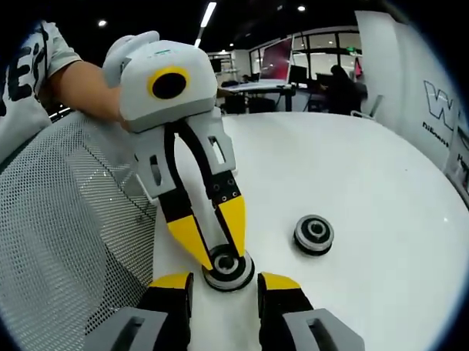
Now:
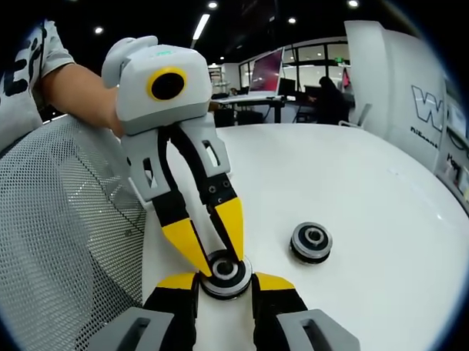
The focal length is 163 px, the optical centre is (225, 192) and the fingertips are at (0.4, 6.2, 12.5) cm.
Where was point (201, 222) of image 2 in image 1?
[206, 216]
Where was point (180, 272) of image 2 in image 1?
[179, 270]
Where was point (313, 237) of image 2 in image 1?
[315, 230]
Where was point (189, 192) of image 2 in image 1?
[196, 186]
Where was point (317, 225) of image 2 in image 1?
[320, 217]
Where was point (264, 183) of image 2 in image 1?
[271, 175]
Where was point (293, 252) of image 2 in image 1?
[296, 244]
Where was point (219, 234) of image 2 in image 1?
[223, 229]
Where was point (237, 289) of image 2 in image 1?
[237, 283]
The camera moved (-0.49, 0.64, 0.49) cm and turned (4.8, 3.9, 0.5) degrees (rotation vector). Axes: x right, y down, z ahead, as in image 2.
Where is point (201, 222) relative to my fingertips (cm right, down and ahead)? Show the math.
Match in image 1: (206, 216)
Lens distortion: small
With the camera's turn undone = (206, 216) rotated by (-4.8, -3.9, -0.5) degrees = (195, 231)
Disparity in y = 231 − 222 = 9 px, too small to triangulate
Depth ≈ 18.5 cm
Right of the camera = (x − centre x) × depth / focal length = (201 − 225) × 18.5 / 163 = -2.7 cm
Down from the camera = (y − centre y) × depth / focal length = (222 − 192) × 18.5 / 163 = 3.4 cm
From the fingertips = (right, down, depth) − fingertips = (-2.7, 3.4, 18.5) − (0.4, 6.2, 12.5) = (-3.1, -2.8, 6.0) cm
Would closing now pinch that exact spot? no
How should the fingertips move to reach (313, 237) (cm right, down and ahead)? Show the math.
Match in image 1: (315, 230)
Lens distortion: too large to triangulate
Depth ≈ 13.1 cm
Right of the camera ≈ 8.1 cm
Down from the camera ≈ 4.1 cm
From the fingertips = (right, down, depth) − fingertips = (8.1, 4.1, 13.1) − (0.4, 6.2, 12.5) = (7.7, -2.1, 0.6) cm
Would closing now pinch that exact spot? no
